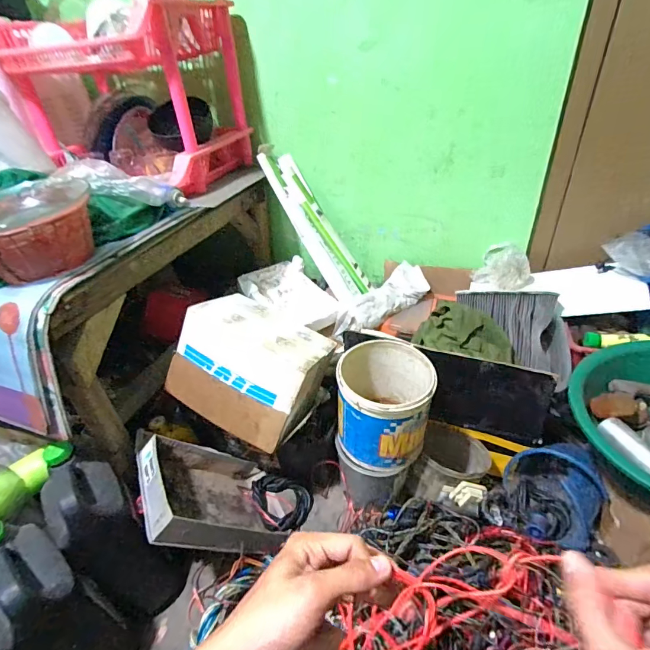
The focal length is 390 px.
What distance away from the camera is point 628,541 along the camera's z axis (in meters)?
0.708

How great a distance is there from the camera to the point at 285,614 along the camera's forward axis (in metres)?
0.247

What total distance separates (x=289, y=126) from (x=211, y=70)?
23.5 centimetres

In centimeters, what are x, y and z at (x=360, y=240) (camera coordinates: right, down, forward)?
(10.3, -24.6, 112.3)

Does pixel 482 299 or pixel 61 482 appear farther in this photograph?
pixel 482 299

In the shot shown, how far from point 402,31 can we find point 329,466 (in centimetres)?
96.0

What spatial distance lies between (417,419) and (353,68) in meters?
0.774

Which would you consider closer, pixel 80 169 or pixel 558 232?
pixel 80 169

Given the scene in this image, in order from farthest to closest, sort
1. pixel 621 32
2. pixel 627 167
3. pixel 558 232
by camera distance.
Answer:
pixel 558 232 > pixel 627 167 > pixel 621 32

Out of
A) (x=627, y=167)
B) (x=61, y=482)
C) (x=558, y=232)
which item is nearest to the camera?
(x=61, y=482)

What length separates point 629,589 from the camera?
23.4 centimetres

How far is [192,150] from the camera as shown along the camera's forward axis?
81.9 cm

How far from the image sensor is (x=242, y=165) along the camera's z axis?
3.265 feet

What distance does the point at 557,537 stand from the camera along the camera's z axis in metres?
0.751

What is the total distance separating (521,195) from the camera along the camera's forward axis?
91.9 centimetres

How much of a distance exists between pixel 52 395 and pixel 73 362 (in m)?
0.058

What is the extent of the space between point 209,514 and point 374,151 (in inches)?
35.71

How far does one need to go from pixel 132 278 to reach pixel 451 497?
29.58 inches

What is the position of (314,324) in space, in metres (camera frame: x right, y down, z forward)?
(-0.029, -0.001, 0.957)

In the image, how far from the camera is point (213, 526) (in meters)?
0.705

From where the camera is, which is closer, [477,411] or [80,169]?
[80,169]

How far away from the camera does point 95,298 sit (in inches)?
24.59

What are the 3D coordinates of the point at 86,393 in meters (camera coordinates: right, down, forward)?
(-0.452, 0.129, 0.719)
